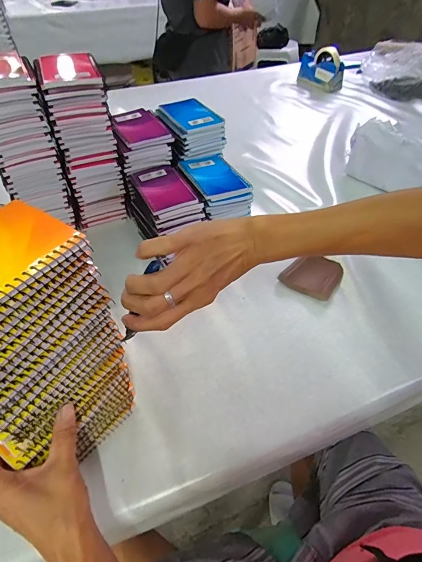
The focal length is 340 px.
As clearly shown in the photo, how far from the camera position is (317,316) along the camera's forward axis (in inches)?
22.20

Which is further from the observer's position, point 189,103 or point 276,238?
point 189,103

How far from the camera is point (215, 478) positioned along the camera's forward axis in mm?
407

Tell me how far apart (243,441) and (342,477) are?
0.254 m

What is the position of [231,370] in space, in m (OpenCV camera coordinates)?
(0.030, 0.131, 0.501)

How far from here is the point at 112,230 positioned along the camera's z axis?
72.6 centimetres

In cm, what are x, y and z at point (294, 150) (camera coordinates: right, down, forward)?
(22.9, -35.8, 94.0)

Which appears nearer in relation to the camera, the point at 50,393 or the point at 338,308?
the point at 50,393

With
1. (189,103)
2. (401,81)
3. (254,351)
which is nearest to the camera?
(254,351)

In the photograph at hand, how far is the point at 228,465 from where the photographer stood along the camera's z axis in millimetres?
413

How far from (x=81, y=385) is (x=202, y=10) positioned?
4.998ft

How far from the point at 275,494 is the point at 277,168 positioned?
1.016 metres

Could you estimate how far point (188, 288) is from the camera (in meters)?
0.297

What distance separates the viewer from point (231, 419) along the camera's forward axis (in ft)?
1.460

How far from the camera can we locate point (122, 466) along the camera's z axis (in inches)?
16.25

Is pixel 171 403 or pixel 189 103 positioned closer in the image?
pixel 171 403

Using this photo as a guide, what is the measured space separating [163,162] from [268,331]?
14.86 inches

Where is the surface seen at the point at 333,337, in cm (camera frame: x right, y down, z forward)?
(19.1, 8.7, 53.4)

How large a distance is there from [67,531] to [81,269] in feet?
0.691

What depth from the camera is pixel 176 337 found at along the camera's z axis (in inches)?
20.98

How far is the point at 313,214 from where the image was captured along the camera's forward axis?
0.324m

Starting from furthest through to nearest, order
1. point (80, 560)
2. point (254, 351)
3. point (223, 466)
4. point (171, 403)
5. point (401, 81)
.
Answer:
1. point (401, 81)
2. point (254, 351)
3. point (171, 403)
4. point (223, 466)
5. point (80, 560)

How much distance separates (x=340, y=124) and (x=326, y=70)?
0.889ft
